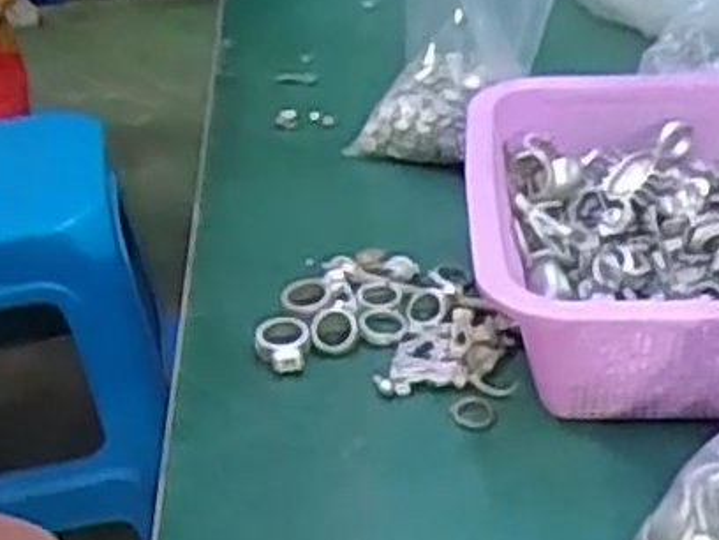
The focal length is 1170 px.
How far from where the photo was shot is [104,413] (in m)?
1.277

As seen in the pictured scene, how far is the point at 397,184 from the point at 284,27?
264 millimetres

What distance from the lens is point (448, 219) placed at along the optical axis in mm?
654

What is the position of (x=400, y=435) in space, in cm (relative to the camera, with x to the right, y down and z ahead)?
(1.8, 7.2, 51.0)

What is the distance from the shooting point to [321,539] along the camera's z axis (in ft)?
1.499

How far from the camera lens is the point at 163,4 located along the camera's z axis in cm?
278.5

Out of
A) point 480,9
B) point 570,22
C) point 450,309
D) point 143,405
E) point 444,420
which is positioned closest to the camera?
point 444,420

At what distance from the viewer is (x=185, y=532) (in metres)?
0.468

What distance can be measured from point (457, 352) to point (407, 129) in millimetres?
197

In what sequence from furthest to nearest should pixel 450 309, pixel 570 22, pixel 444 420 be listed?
pixel 570 22
pixel 450 309
pixel 444 420

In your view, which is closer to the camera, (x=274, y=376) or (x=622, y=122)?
(x=274, y=376)

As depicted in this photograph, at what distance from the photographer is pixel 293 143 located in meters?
0.753

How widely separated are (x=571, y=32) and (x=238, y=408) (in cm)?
50.4

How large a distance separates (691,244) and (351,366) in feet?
0.585

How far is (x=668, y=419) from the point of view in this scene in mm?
501

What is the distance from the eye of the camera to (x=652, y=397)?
49.0 centimetres

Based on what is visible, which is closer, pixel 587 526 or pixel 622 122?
pixel 587 526

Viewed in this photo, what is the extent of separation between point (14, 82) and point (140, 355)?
100.5 cm

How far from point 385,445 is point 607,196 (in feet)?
0.597

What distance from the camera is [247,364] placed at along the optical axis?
0.552 m

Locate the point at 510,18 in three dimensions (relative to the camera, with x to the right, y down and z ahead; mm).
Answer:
(86, -144, 669)

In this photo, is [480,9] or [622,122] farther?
[480,9]

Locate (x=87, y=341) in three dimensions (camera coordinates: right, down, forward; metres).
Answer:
(-0.292, 0.077, 1.259)
